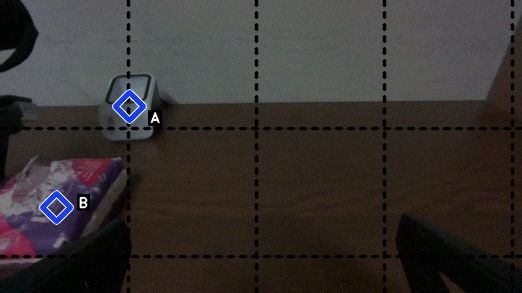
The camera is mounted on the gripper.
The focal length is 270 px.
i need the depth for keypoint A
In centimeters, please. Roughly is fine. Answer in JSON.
{"answer_cm": 45}
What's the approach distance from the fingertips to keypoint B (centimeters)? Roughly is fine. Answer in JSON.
{"answer_cm": 13}
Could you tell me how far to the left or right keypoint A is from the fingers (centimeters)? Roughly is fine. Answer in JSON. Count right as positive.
{"right_cm": -22}
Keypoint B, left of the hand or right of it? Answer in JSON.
{"answer": "left"}
